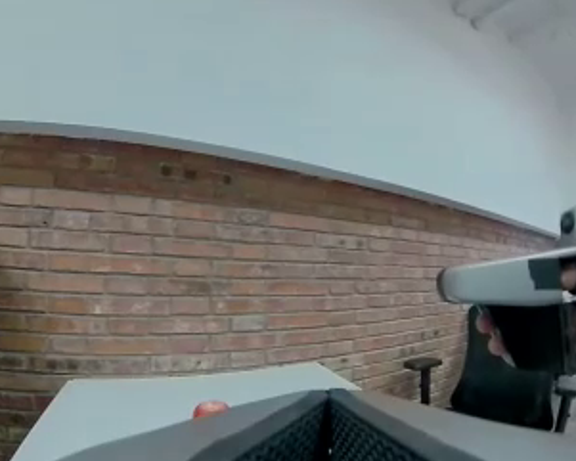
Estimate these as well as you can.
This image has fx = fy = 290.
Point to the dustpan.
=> I can't spot any dustpan.
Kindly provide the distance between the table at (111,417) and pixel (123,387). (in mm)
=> 165 millimeters
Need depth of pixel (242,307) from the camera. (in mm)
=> 889 millimeters
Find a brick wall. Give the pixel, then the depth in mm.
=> (100,274), 743 millimeters
